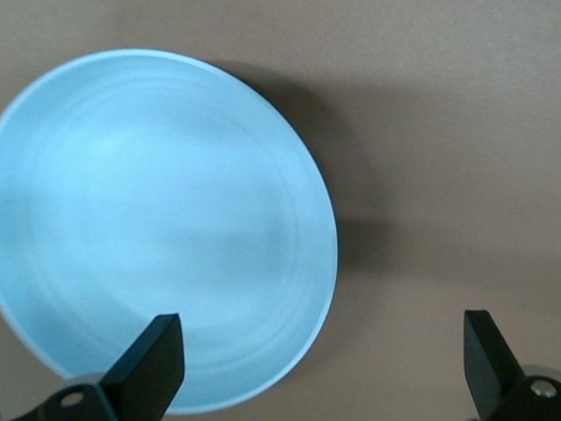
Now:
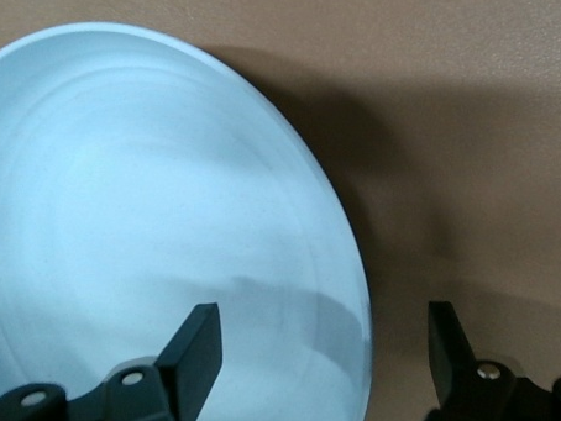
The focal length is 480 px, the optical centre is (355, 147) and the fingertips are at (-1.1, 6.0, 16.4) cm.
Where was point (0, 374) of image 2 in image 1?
[48, 315]
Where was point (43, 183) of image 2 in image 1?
[76, 167]
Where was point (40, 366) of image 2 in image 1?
[80, 305]
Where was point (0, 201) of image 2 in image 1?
[41, 182]
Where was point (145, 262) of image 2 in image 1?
[163, 219]
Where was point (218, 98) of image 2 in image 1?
[218, 96]
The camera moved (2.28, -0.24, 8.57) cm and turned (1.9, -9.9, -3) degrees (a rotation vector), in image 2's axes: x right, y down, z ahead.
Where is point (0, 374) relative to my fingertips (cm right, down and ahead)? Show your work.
In image 1: (48, 315)
Lens distortion: small
With the camera's turn undone = (48, 315) rotated by (-1.9, 9.9, 3) degrees = (144, 304)
Parallax in x = 144 − 0 = 144 px
Pixels from centre = 144 − 355 = -211 px
Depth = (focal length × move right − pixels from centre × move ahead) ÷ parallax = (480 × 2.28 − (-211) × 8.57) ÷ 144 = (1094.4 − (-1808.27)) ÷ 144 = 2902.67 ÷ 144 = 20.2 cm
Right of the camera ≈ -15.1 cm
Down from the camera ≈ 9.6 cm
Offset = (right, down, depth) − fingertips = (-15.1, 9.6, 20.2) − (-1.1, 6.0, 16.4) = (-14.0, 3.6, 3.8) cm
Between the fingers? no
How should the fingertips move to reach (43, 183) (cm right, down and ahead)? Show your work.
In image 1: (76, 167)
Lens distortion: small
With the camera's turn undone = (76, 167) rotated by (-1.9, 9.9, 3) degrees = (176, 169)
Parallax in x = 176 − 43 = 133 px
Pixels from centre = 176 − 355 = -179 px
Depth = (focal length × move right − pixels from centre × move ahead) ÷ parallax = (480 × 2.28 − (-179) × 8.57) ÷ 133 = (1094.4 − (-1534.03)) ÷ 133 = 2628.43 ÷ 133 = 19.8 cm
Right of the camera = (x − centre x) × depth ÷ focal length = (43 − 355) × 19.8 ÷ 480 = -12.9 cm
Down from the camera = (y − centre y) × depth ÷ focal length = (183 − 147) × 19.8 ÷ 480 = 1.5 cm
Offset = (right, down, depth) − fingertips = (-12.9, 1.5, 19.8) − (-1.1, 6.0, 16.4) = (-11.8, -4.5, 3.4) cm
Between the fingers? no
